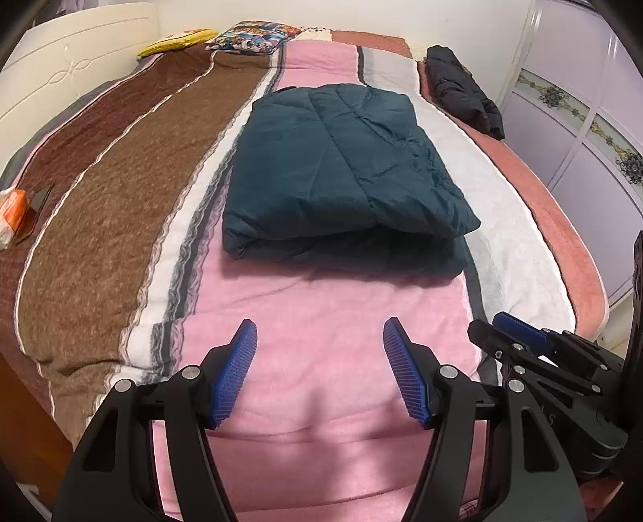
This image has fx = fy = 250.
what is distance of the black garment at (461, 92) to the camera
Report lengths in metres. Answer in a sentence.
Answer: In this image, the depth of the black garment at (461, 92) is roughly 0.77 metres.
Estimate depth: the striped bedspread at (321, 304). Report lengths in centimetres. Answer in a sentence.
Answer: From the lens, the striped bedspread at (321, 304) is about 25 centimetres away.
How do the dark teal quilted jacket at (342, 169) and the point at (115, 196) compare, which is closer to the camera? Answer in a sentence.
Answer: Of the dark teal quilted jacket at (342, 169) and the point at (115, 196), nearest the camera position is the dark teal quilted jacket at (342, 169).
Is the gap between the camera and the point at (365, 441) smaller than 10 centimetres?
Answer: No.
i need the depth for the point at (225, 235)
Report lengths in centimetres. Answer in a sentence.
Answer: Along the camera's viewing axis, the point at (225, 235) is 22 centimetres out.
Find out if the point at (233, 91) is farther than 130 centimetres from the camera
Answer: No.
